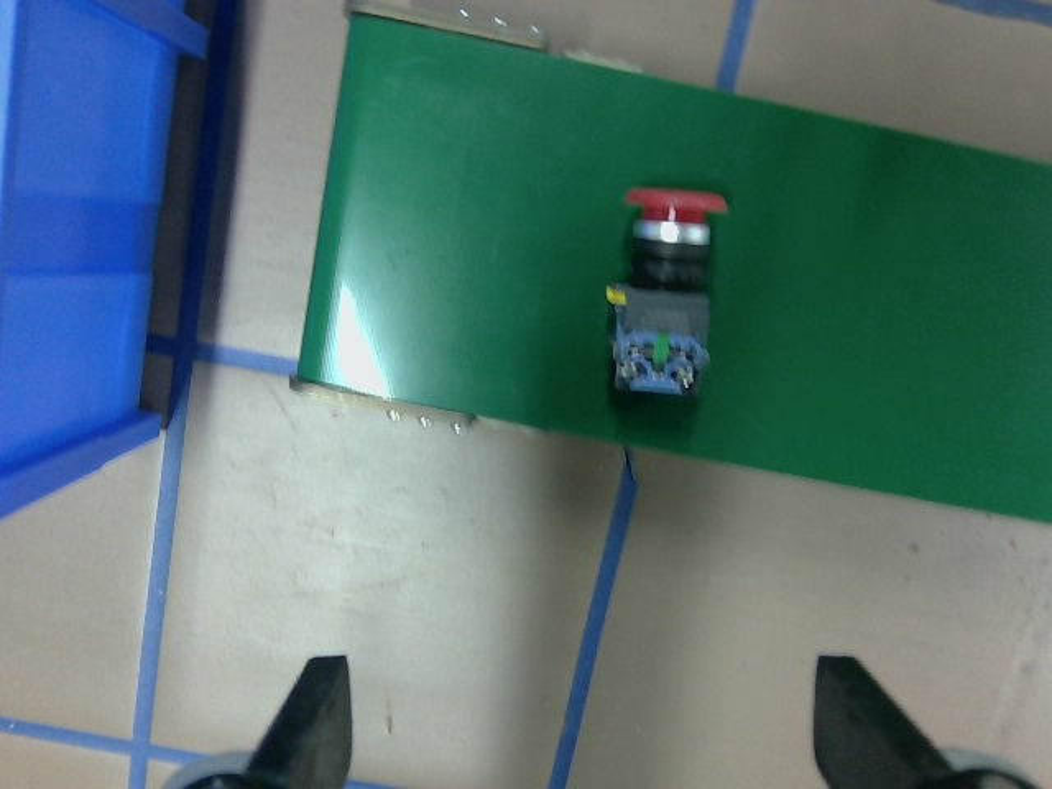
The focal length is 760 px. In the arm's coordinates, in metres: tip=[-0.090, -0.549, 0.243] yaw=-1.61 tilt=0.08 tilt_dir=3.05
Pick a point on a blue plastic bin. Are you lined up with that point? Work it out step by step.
Blue plastic bin: at (86, 64)
Where the gripper would land: (556, 419)
Gap right in the picture ≈ -0.183 m
Gap up in the picture ≈ 0.159 m
Picture right, in the arm's axes = (cos(yaw), sin(yaw)) = (cos(-1.61), sin(-1.61)) = (-0.039, -0.999)
Picture up, in the arm's axes = (-sin(yaw), cos(yaw)) = (0.999, -0.039)
Move = gap right · picture right + gap up · picture up = -0.183 · (-0.039, -0.999) + 0.159 · (0.999, -0.039) = (0.166, 0.177) m
New position = tip + move = (-0.090, -0.549) + (0.166, 0.177) = (0.076, -0.372) m
Distance to move = √(0.166² + 0.177²) = 0.243 m
Lined up (within 0.02 m)? 0.243 ≥ 0.02, so no
